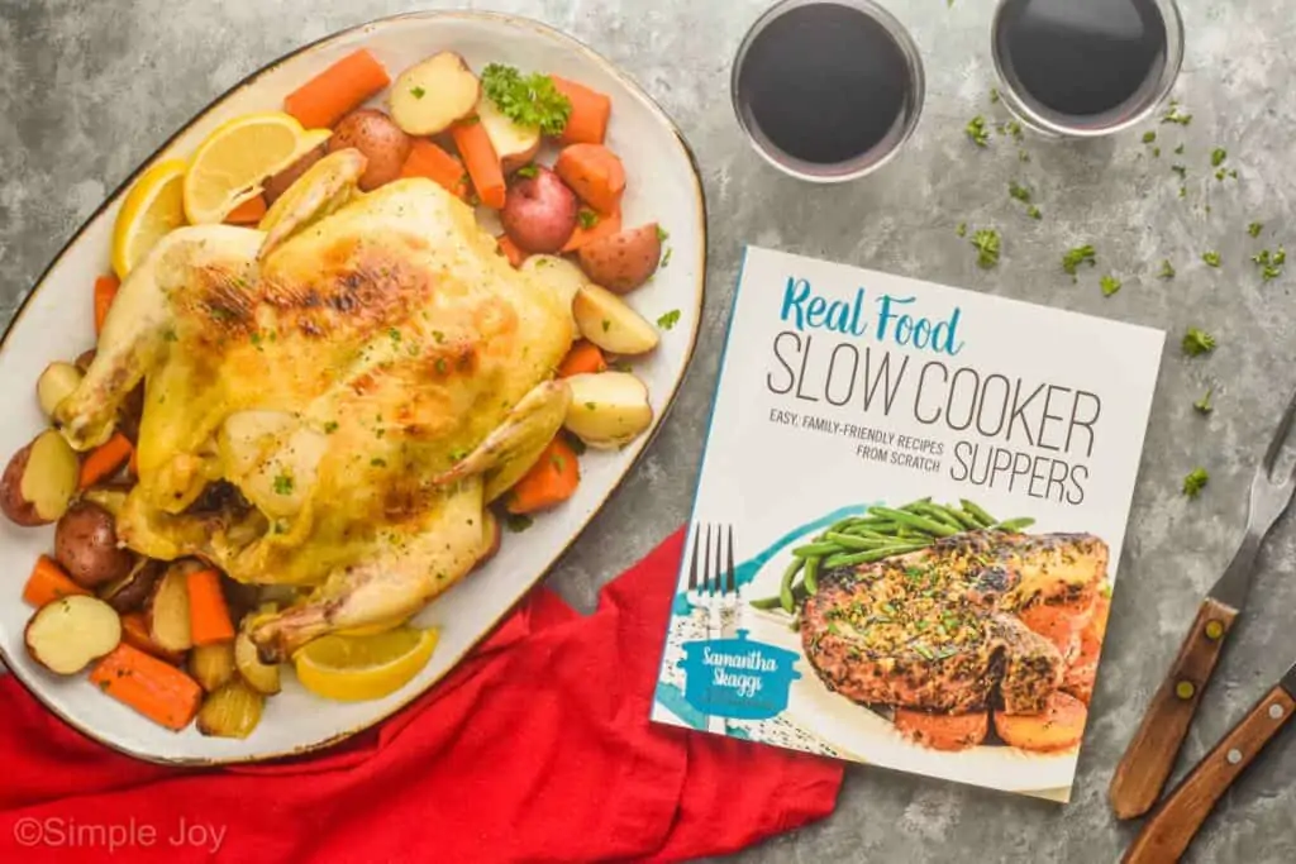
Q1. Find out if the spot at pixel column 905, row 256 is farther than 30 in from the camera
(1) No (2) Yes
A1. 2

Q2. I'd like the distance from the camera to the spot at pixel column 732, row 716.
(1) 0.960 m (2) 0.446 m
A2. 1

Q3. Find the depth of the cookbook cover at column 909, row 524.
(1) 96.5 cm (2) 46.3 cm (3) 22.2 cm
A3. 1

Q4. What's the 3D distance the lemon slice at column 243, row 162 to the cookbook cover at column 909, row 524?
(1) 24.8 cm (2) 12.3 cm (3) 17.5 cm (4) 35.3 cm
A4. 4

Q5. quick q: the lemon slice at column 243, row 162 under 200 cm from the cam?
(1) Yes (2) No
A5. 1

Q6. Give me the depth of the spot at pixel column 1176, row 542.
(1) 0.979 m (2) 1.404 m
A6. 1

